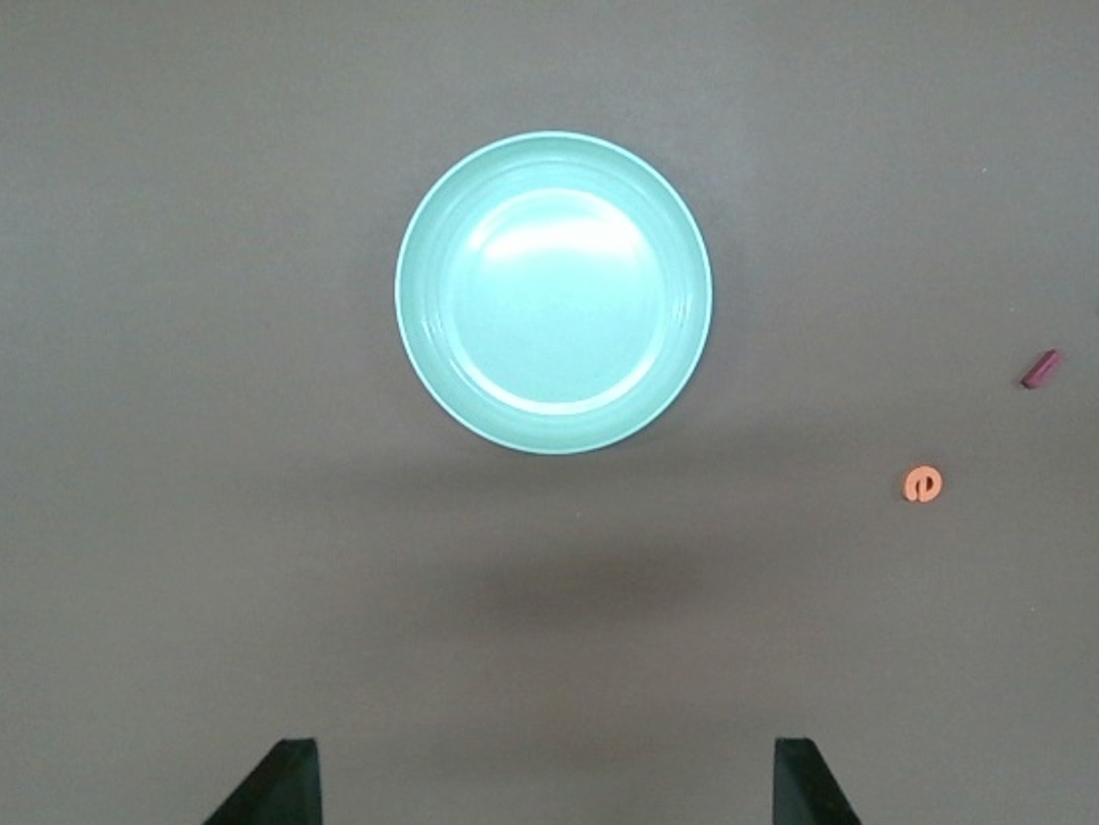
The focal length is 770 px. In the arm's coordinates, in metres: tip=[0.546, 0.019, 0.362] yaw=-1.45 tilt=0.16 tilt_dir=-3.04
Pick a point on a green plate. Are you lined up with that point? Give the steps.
Green plate: pixel (554, 266)
Where the gripper would land: (582, 431)
Offset right in the picture ≈ -0.016 m
Offset up in the picture ≈ 0.105 m
Picture right, in the arm's axes = (cos(yaw), sin(yaw)) = (cos(-1.45), sin(-1.45)) = (0.121, -0.993)
Picture up, in the arm's axes = (-sin(yaw), cos(yaw)) = (0.993, 0.121)
Move = offset right × picture right + offset up × picture up = -0.016 × (0.121, -0.993) + 0.105 × (0.993, 0.121) = (0.102, 0.029) m
New position = tip + move = (0.546, 0.019) + (0.102, 0.029) = (0.648, 0.048) m
Length of the move = √(0.102² + 0.029²) = 0.106 m
Lined up (within 0.02 m)? 0.106 ≥ 0.02, so no
